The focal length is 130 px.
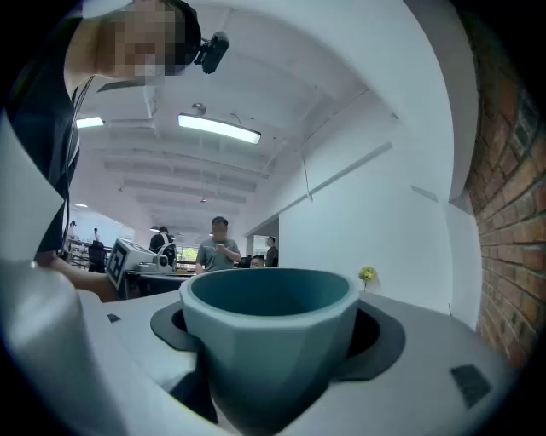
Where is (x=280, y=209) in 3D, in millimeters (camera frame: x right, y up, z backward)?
(122, 224, -2636)

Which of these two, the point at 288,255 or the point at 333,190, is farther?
the point at 288,255

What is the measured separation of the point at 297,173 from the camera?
2184 millimetres

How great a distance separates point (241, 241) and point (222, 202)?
2.042 meters

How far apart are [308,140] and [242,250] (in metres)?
5.216

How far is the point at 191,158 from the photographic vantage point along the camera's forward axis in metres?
2.633

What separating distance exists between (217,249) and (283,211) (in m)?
1.570

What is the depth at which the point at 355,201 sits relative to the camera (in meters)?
1.237

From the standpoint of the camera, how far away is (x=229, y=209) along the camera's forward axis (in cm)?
588.2

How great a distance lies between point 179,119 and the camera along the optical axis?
51.51 inches

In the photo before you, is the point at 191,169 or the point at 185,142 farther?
the point at 191,169

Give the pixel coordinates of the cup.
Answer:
(269,341)

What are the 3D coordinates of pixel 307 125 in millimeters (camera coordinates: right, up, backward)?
(552, 1573, -1828)

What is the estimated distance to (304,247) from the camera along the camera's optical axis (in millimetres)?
1926

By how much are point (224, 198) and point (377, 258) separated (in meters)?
5.031

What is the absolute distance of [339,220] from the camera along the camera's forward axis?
1.409 metres

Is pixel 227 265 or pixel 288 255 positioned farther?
pixel 288 255

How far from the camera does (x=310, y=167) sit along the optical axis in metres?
1.881
